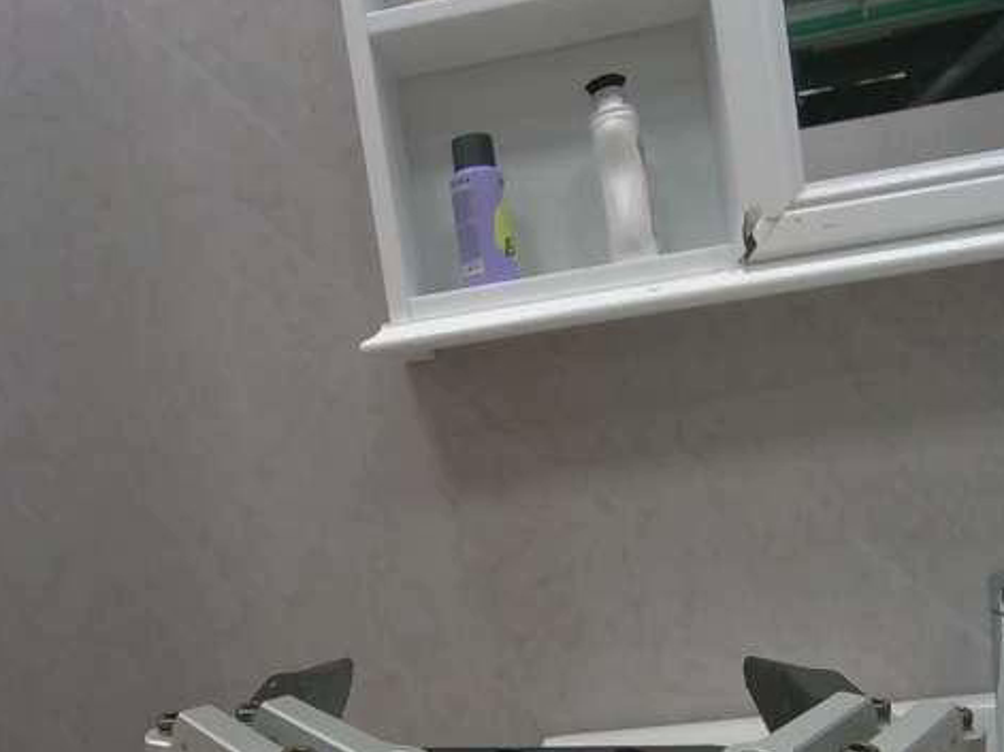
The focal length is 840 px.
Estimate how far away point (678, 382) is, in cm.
73.3
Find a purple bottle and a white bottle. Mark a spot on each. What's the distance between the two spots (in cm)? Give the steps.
Purple bottle: at (487, 237), depth ≈ 65.6 cm
White bottle: at (614, 120), depth ≈ 64.0 cm
Gap in the image plane ≈ 13.0 cm
Depth gap = 65.6 - 64.0 = 1.6 cm
Distance = sqrt(gap in the image plane^2 + depth gap^2) = sqrt(13.0^2 + 1.6^2) = 13.1 cm
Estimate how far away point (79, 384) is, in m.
0.81
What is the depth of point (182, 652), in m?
0.83
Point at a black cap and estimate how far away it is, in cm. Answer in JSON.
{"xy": [472, 150], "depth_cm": 65.3}
